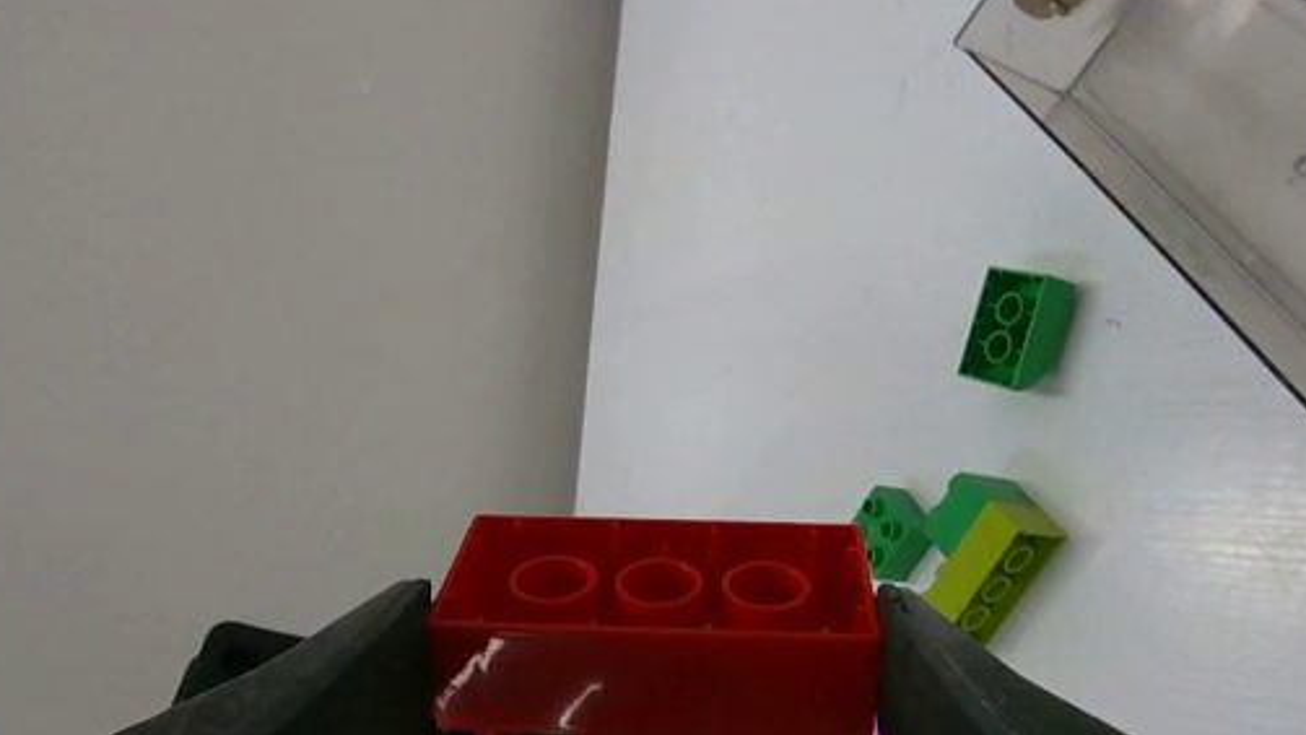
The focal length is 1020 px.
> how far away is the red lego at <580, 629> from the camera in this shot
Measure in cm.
14.0 cm
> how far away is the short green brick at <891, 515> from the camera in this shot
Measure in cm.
46.0 cm
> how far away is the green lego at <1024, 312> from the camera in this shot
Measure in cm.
40.8 cm
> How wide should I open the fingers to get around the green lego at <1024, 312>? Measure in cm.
3.8 cm
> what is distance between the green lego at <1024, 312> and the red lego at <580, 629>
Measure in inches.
12.5 in
